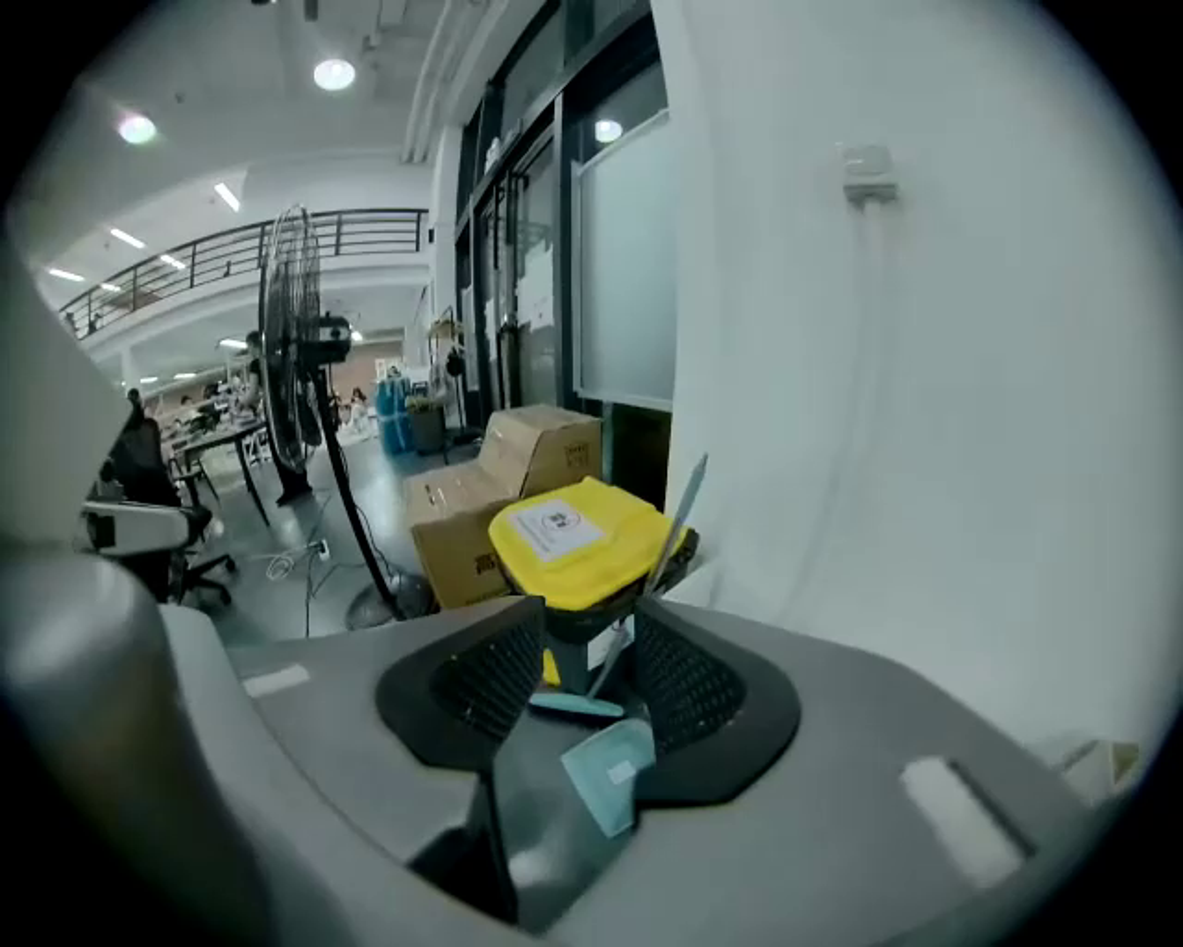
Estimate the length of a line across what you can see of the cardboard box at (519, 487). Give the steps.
Actual size ≈ 76.5 cm
Edges: (421, 564), (599, 426)
Size in pixels = √((599 − 421)² + (564 − 426)²) = 225 px
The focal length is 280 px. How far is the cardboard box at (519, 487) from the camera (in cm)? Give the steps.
Distance from the camera = focal length × actual size / size in pixels = 280 × 76.5 / 225 = 95.2 cm
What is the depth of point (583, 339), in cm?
132.8
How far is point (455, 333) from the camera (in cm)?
246.7
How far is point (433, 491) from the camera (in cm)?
95.5
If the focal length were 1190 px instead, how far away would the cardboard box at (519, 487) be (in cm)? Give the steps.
Distance from the camera = focal length × actual size / size in pixels = 1190 × 76.5 / 225 = 404.6 cm
